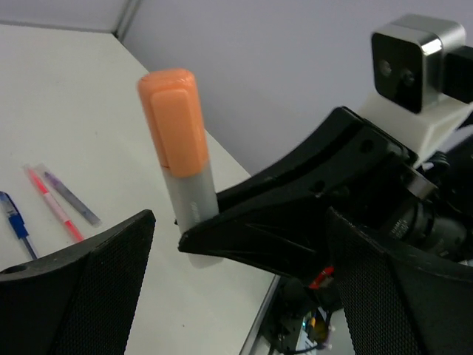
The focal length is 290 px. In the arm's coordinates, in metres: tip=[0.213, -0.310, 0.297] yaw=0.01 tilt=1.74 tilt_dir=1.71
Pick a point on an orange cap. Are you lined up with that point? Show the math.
Orange cap: pixel (168, 92)
Going straight down, the gripper lands at: (223, 228)
Error right in the picture ≈ -0.059 m
Error up in the picture ≈ 0.003 m
Picture right, in the arm's axes = (cos(yaw), sin(yaw)) = (cos(0.01), sin(0.01)) = (1.000, 0.010)
Picture up, in the arm's axes = (-sin(yaw), cos(yaw)) = (-0.010, 1.000)
Move = error right · picture right + error up · picture up = -0.059 · (1.000, 0.010) + 0.003 · (-0.010, 1.000) = (-0.059, 0.002) m
New position = tip + move = (0.213, -0.310) + (-0.059, 0.002) = (0.154, -0.308) m
Length of the move = √((-0.059)² + 0.002²) = 0.059 m
Lined up (within 0.02 m)? 0.059 ≥ 0.02, so no
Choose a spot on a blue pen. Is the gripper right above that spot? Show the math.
Blue pen: pixel (9, 207)
Going straight down, the gripper lands at: (223, 228)
Error right in the picture ≈ -0.148 m
Error up in the picture ≈ 0.142 m
Picture right, in the arm's axes = (cos(yaw), sin(yaw)) = (cos(0.01), sin(0.01)) = (1.000, 0.010)
Picture up, in the arm's axes = (-sin(yaw), cos(yaw)) = (-0.010, 1.000)
Move = error right · picture right + error up · picture up = -0.148 · (1.000, 0.010) + 0.142 · (-0.010, 1.000) = (-0.149, 0.141) m
New position = tip + move = (0.213, -0.310) + (-0.149, 0.141) = (0.064, -0.169) m
Length of the move = √((-0.149)² + 0.141²) = 0.205 m
Lined up (within 0.02 m)? 0.205 ≥ 0.02, so no
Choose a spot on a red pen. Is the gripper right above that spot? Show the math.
Red pen: pixel (60, 214)
Going straight down, the gripper lands at: (223, 228)
Error right in the picture ≈ -0.096 m
Error up in the picture ≈ 0.161 m
Picture right, in the arm's axes = (cos(yaw), sin(yaw)) = (cos(0.01), sin(0.01)) = (1.000, 0.010)
Picture up, in the arm's axes = (-sin(yaw), cos(yaw)) = (-0.010, 1.000)
Move = error right · picture right + error up · picture up = -0.096 · (1.000, 0.010) + 0.161 · (-0.010, 1.000) = (-0.098, 0.160) m
New position = tip + move = (0.213, -0.310) + (-0.098, 0.160) = (0.115, -0.150) m
Length of the move = √((-0.098)² + 0.160²) = 0.188 m
Lined up (within 0.02 m)? 0.188 ≥ 0.02, so no
